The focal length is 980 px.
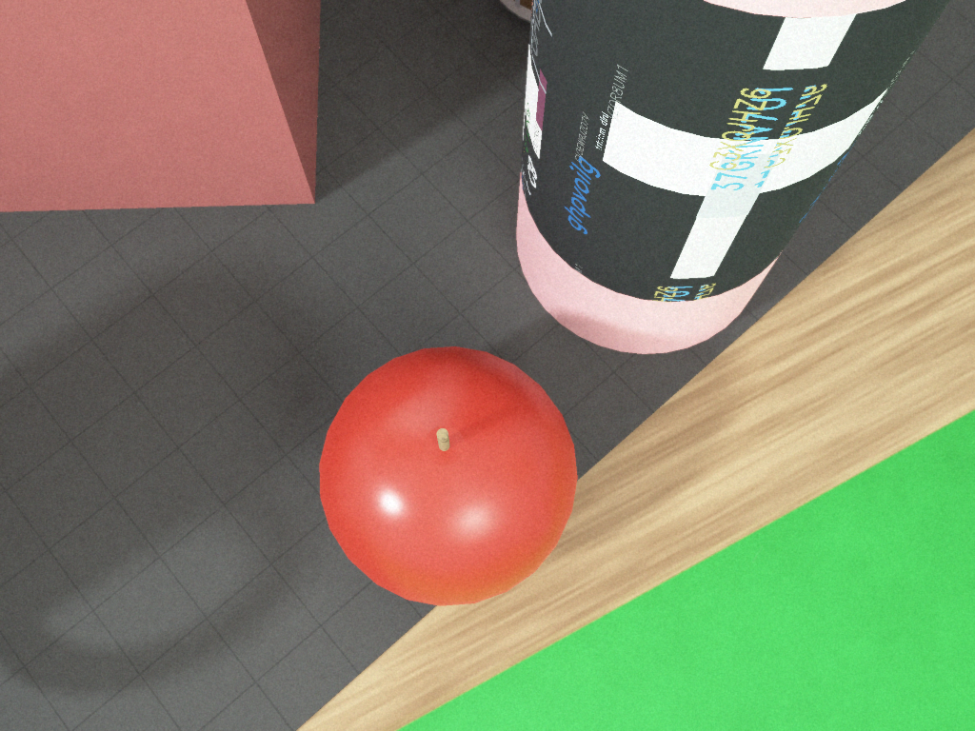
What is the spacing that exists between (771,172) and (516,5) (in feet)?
0.511

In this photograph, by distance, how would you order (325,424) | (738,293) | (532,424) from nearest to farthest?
(532,424), (738,293), (325,424)

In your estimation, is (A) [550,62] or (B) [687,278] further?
(B) [687,278]

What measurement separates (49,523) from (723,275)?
0.634 feet

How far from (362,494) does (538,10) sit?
4.30 inches

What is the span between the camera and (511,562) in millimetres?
224

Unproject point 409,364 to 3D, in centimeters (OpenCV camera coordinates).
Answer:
(-1.9, 0.0, 23.3)

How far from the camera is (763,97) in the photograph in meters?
0.164

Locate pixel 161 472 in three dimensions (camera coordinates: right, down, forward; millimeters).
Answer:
(-92, 30, 276)

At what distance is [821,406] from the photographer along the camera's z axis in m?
0.284

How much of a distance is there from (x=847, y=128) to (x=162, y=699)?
21.5 centimetres

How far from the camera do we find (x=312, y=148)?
30.2 centimetres

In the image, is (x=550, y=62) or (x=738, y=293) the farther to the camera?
(x=738, y=293)

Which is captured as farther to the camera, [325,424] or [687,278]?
[325,424]

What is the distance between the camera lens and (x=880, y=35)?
154 millimetres

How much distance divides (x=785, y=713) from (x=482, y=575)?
0.703 metres

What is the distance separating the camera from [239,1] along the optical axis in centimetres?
21.5

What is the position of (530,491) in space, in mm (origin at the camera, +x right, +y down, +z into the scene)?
(10, 29, 221)

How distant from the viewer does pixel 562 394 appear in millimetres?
283

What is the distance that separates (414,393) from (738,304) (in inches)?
3.96

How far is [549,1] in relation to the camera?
0.179 meters

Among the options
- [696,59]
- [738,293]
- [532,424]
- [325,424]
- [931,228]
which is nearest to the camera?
[696,59]

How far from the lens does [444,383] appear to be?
22.6 cm
